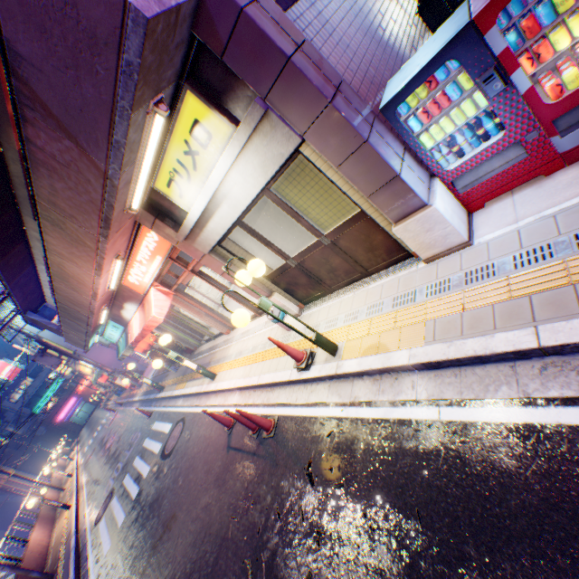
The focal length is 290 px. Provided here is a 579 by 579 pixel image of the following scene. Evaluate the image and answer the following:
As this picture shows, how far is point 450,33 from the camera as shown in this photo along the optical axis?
3004mm

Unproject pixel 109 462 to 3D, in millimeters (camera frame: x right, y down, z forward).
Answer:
(-10526, 10155, 16969)

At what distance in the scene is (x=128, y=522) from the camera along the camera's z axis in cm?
916

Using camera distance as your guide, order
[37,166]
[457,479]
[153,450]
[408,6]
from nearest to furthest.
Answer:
[457,479] < [37,166] < [408,6] < [153,450]

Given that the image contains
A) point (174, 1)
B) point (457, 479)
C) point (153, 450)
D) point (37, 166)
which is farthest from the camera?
point (153, 450)

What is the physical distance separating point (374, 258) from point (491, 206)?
1807 mm

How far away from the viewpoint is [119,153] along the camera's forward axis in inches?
138

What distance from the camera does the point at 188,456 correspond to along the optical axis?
325 inches

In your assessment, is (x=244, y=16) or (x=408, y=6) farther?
(x=408, y=6)

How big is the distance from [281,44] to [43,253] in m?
11.4

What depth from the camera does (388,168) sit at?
11.7 feet

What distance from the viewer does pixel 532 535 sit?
2195mm

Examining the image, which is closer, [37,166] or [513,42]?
[513,42]

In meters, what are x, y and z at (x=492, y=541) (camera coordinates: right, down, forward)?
(1.65, 2.04, 2.35)

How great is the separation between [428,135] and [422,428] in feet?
12.0

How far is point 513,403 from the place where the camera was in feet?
9.07

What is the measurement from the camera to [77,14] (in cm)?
239

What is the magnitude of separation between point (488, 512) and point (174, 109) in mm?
5588

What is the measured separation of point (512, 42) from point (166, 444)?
511 inches

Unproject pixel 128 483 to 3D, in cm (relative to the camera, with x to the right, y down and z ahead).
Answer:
(-637, 770, 1148)

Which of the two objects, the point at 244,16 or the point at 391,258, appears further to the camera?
the point at 391,258

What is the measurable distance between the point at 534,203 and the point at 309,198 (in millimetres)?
5344

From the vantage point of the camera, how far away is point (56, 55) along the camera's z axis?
108 inches
